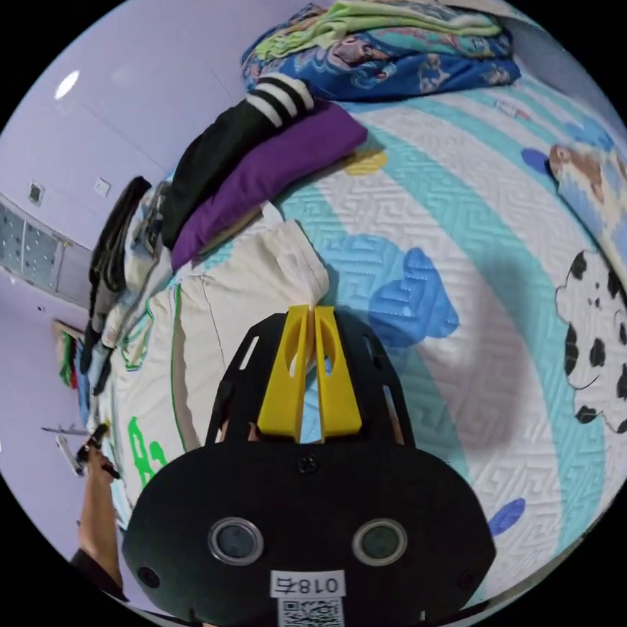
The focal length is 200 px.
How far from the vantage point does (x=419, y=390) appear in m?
0.125

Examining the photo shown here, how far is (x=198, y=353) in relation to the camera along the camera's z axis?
0.699 ft

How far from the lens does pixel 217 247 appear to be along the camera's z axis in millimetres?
272

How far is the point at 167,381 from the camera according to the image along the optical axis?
0.755 feet

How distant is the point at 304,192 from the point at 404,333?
0.667 ft

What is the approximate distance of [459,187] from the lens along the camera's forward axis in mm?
148

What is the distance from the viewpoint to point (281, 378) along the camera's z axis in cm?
7.5

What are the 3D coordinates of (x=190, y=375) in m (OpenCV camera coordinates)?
(-0.147, 0.074, 0.209)

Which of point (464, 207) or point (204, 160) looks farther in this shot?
point (204, 160)

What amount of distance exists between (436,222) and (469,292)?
0.069m

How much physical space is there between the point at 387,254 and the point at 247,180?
188mm

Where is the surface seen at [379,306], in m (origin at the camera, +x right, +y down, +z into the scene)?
(0.052, -0.005, 0.154)

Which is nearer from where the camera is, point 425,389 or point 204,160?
point 425,389

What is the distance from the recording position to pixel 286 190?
243mm

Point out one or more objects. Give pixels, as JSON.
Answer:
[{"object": "striped quilt", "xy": [511, 303]}]

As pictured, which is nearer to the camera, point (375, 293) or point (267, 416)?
point (267, 416)

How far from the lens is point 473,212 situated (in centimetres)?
13.7

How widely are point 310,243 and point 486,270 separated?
0.165 metres
